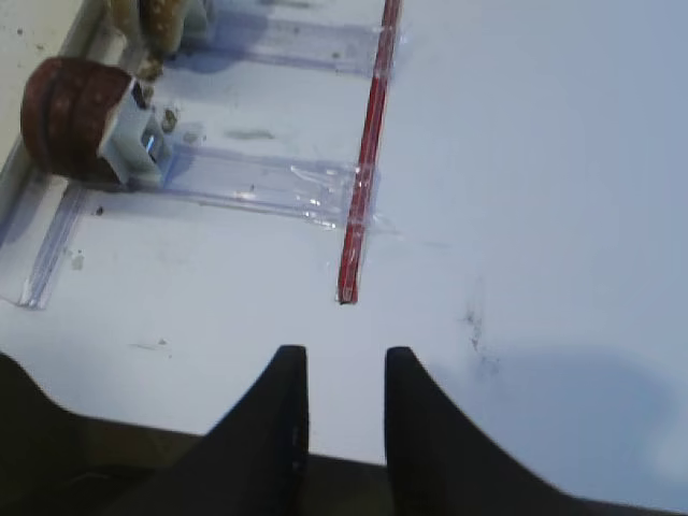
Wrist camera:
Prompt: What's the z-distance of the spot at (128, 373) from the camera in inches? Answer in JSON.
Response: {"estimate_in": 10.6}

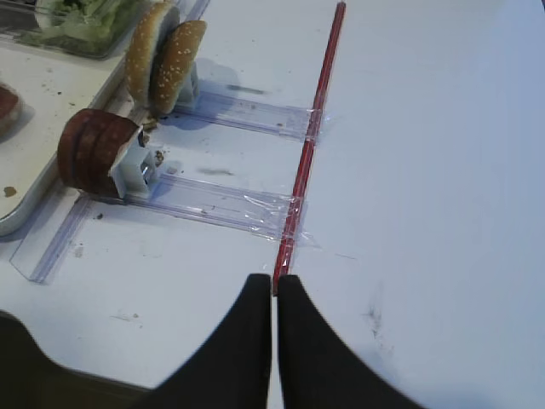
Prompt: What's the z-distance of the spot at (234, 142) from the camera in inches? Answer in JSON.
Response: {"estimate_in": 15.0}

